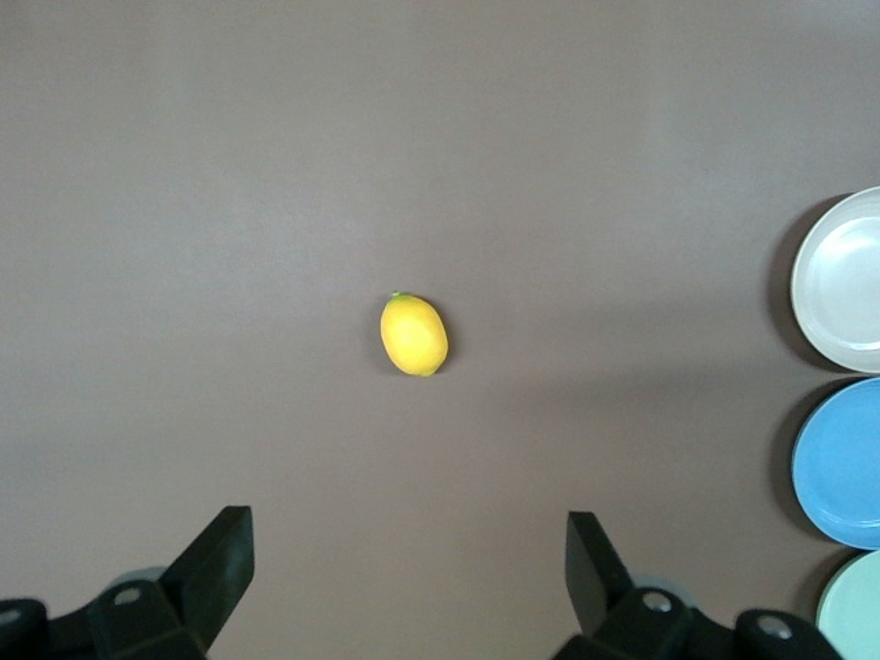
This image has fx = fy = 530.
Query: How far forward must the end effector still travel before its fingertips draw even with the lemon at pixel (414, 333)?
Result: 14.5 inches
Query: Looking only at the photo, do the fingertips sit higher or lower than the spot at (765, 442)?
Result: lower
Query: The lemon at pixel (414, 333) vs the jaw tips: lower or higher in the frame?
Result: higher
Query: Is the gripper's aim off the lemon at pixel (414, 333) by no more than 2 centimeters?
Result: no
